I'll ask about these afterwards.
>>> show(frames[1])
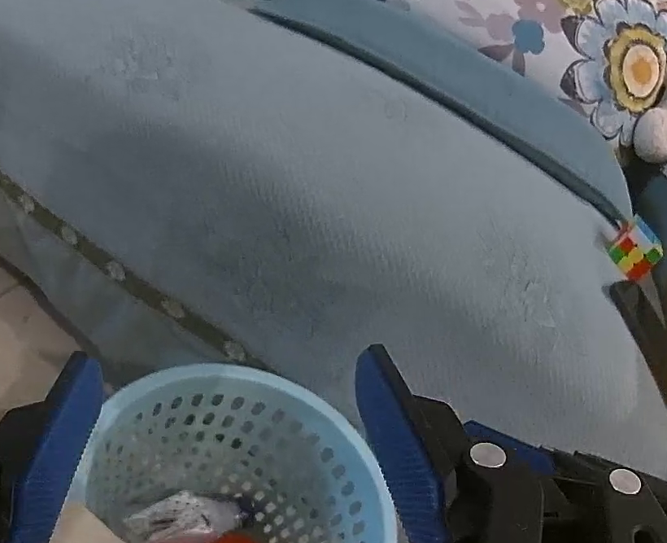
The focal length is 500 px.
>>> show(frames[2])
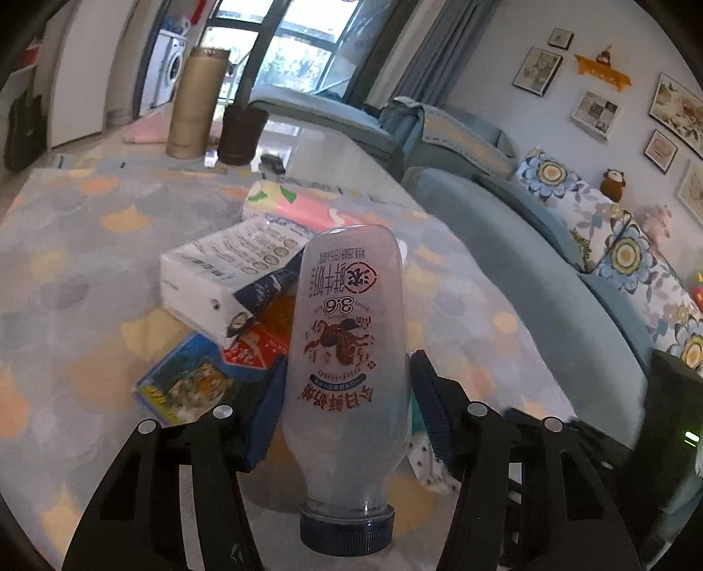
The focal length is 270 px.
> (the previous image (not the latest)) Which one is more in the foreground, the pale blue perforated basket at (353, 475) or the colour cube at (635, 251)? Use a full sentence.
Comparing how far the pale blue perforated basket at (353, 475) and the colour cube at (635, 251) are from the camera, the nearer is the pale blue perforated basket.
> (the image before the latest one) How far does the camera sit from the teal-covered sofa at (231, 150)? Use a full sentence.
In camera coordinates, the teal-covered sofa at (231, 150) has a depth of 43.2 centimeters.
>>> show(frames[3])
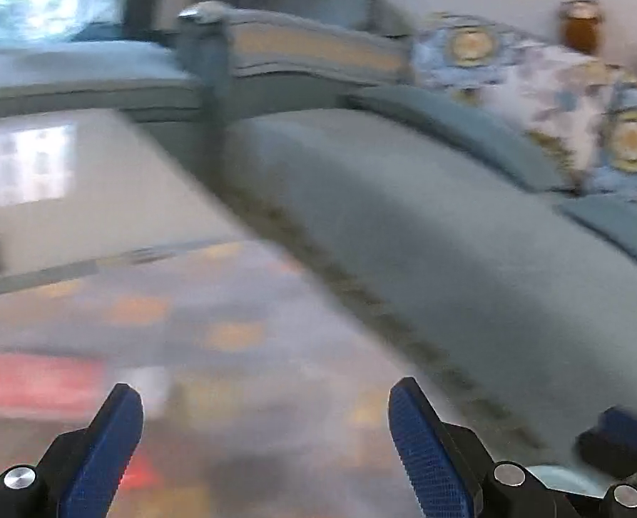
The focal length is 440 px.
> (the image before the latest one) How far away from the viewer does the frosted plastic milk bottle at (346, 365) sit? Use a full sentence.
Looking through the camera, the frosted plastic milk bottle at (346, 365) is about 10.8 centimeters away.
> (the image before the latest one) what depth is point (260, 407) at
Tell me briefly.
The distance between the lens and point (260, 407) is 8.2 centimeters.
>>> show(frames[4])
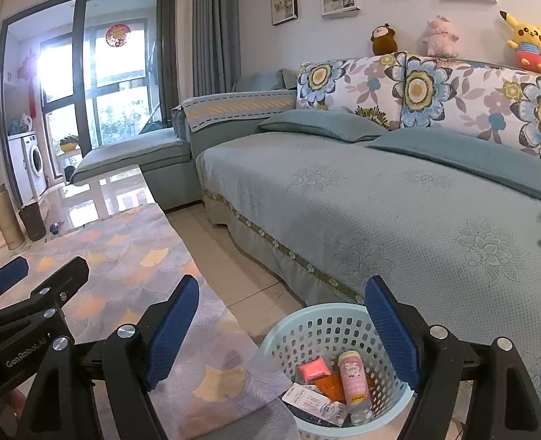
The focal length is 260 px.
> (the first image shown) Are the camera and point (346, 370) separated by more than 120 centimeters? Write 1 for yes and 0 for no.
0
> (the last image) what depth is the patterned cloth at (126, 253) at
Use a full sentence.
From the lens, the patterned cloth at (126, 253) is about 42.3 centimeters away.
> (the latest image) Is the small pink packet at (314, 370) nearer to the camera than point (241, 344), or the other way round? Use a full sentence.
The nearer to the camera, of point (241, 344) and the small pink packet at (314, 370), is point (241, 344).
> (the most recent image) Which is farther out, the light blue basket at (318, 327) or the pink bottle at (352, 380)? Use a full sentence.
Of the light blue basket at (318, 327) and the pink bottle at (352, 380), the one farther from the camera is the light blue basket.
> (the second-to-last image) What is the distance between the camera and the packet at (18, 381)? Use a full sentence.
The packet at (18, 381) appears at a camera distance of 22.9 centimeters.
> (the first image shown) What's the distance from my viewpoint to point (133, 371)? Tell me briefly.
Point (133, 371) sits 61.4 centimeters from the camera.
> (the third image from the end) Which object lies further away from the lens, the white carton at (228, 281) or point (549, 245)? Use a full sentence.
Seen from the camera, of the white carton at (228, 281) and point (549, 245) the further one is point (549, 245).
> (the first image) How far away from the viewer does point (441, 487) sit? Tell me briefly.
The photo places point (441, 487) at a depth of 7.9 centimeters.
